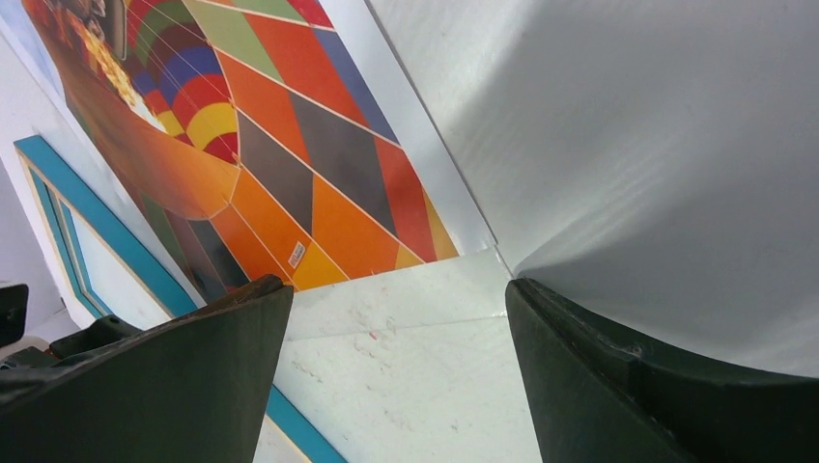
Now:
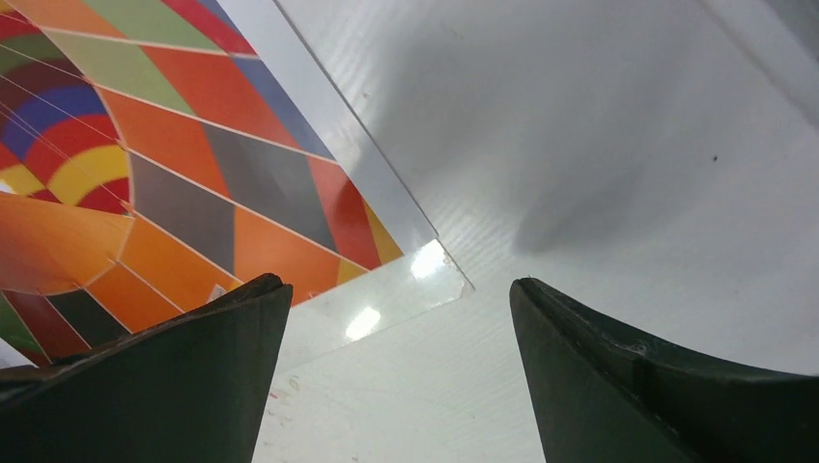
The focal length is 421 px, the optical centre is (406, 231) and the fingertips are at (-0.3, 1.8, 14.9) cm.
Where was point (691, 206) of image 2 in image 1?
out of view
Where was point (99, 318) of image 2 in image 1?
[219, 247]
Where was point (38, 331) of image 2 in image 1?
[183, 245]
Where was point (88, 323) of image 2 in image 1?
[212, 248]
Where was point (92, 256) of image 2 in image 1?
[214, 195]
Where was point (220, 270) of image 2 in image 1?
[302, 230]
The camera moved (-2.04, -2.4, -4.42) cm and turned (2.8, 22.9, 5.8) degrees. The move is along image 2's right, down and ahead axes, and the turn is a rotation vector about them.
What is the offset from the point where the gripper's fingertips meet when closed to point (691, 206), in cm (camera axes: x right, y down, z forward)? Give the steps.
Same point in image 1: out of view, so can't triangulate
Depth ~ 14.1 cm
Right of the camera ~ 9.7 cm
Down from the camera ~ -0.8 cm
Offset = (right, down, depth) - fingertips = (9.7, -0.8, 14.1) - (-0.3, 1.8, 14.9) = (10.0, -2.6, -0.8) cm
Is that point where the fingertips would close? no
